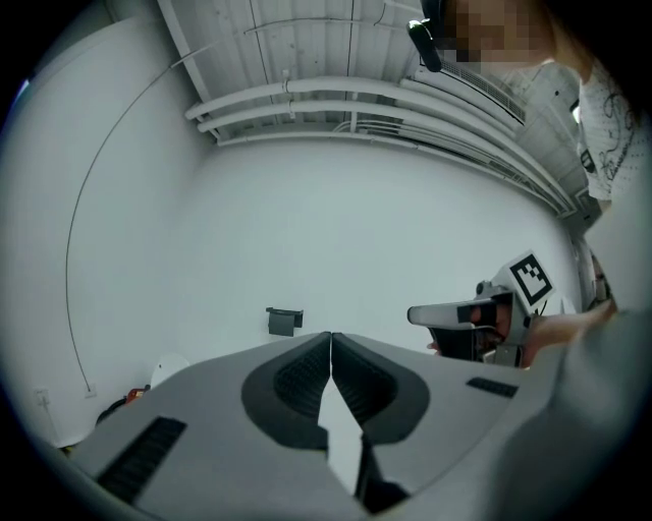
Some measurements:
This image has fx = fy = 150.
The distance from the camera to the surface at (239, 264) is 86.9 centimeters.
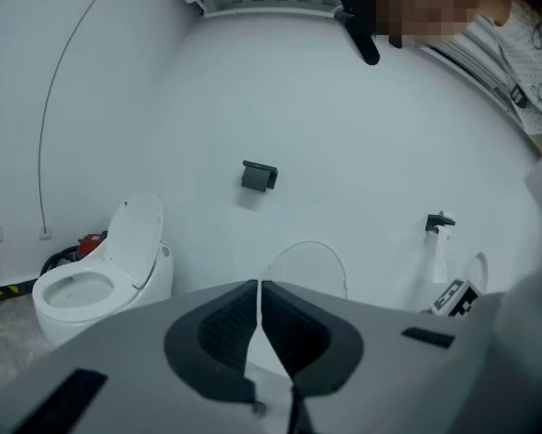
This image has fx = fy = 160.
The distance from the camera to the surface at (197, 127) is 88.6 centimeters.
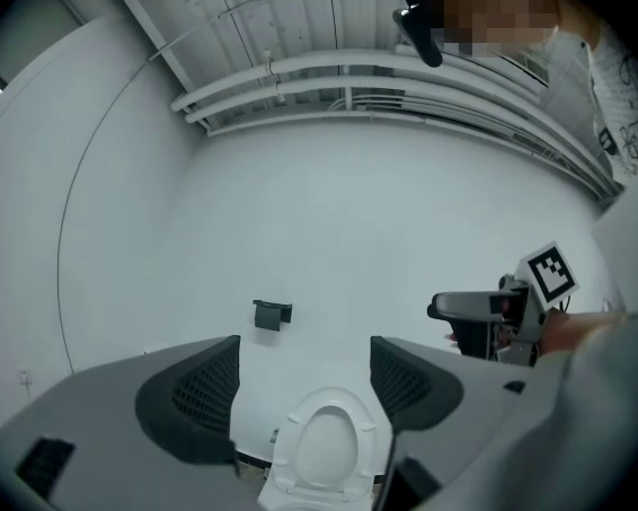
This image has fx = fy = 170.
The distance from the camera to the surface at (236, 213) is 103.3 centimeters.
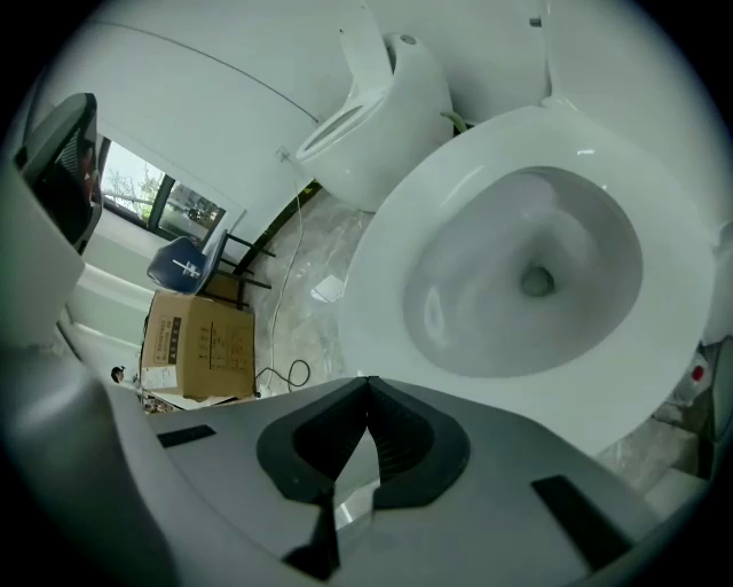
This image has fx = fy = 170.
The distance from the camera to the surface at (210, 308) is 83.4 centimeters.
